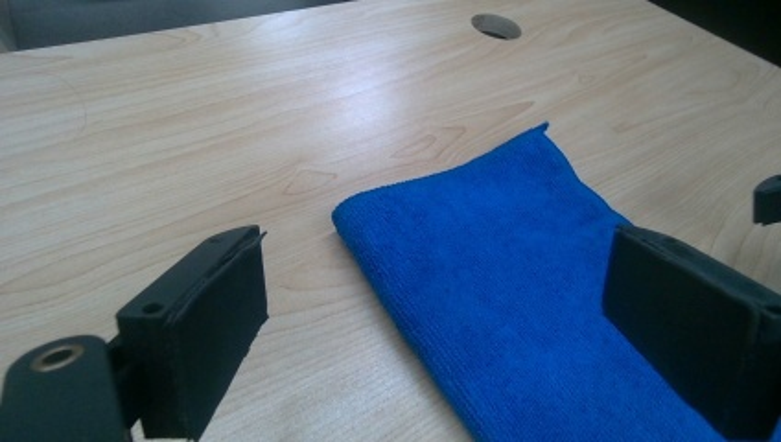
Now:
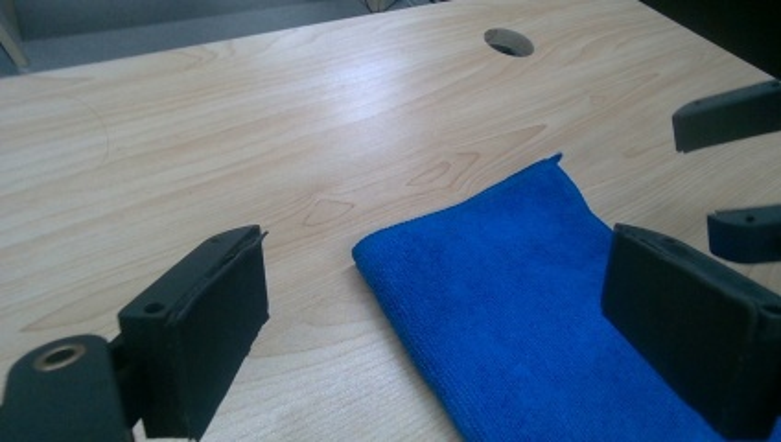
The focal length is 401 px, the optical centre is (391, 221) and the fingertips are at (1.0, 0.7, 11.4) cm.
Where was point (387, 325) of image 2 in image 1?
[368, 288]
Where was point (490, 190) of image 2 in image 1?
[477, 160]
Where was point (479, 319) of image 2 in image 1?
[464, 281]
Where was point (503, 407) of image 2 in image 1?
[488, 366]
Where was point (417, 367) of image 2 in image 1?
[397, 327]
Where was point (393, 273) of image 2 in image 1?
[373, 234]
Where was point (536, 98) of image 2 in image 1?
[524, 77]
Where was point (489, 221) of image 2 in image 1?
[474, 189]
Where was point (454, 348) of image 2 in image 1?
[436, 308]
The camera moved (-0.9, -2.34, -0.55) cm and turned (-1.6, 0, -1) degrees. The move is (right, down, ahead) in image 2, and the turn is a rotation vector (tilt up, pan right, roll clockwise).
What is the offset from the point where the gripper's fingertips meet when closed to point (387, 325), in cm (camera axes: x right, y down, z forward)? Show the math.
Match in image 1: (368, 288)
Lens distortion: small
With the camera's turn undone = (368, 288) rotated by (1.6, 0, 1) degrees = (367, 276)
Disparity in y = 276 - 325 = -49 px
Pixels from centre = 276 - 221 = 55 px
Depth = (focal length * move down - pixels from centre * move ahead) / disparity = (401 * (-2.34) - 55 * (-0.55)) / (-49) = (-938.34 - (-30.25)) / (-49) = -908.09 / (-49) = 18.5 cm
Right of the camera = (x - centre x) * depth / focal length = (387 - 391) * 18.5 / 401 = -0.2 cm
Down from the camera = (y - centre y) * depth / focal length = (325 - 221) * 18.5 / 401 = 4.8 cm
Offset = (right, down, depth) - fingertips = (-0.2, 4.8, 18.5) - (1.0, 0.7, 11.4) = (-1.2, 4.1, 7.1) cm
Between the fingers? no
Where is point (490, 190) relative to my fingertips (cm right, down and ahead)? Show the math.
Match in image 1: (477, 160)
Lens distortion: small
With the camera's turn undone = (477, 160) rotated by (1.6, 0, 1) degrees = (479, 150)
Disparity in y = 150 - 190 = -40 px
Pixels from centre = 150 - 221 = -71 px
Depth = (focal length * move down - pixels from centre * move ahead) / disparity = (401 * (-2.34) - (-71) * (-0.55)) / (-40) = (-938.34 - 39.05) / (-40) = -977.39 / (-40) = 24.4 cm
Right of the camera = (x - centre x) * depth / focal length = (490 - 391) * 24.4 / 401 = 6.0 cm
Down from the camera = (y - centre y) * depth / focal length = (190 - 221) * 24.4 / 401 = -1.9 cm
Offset = (right, down, depth) - fingertips = (6.0, -1.9, 24.4) - (1.0, 0.7, 11.4) = (5.0, -2.6, 13.0) cm
Between the fingers? no
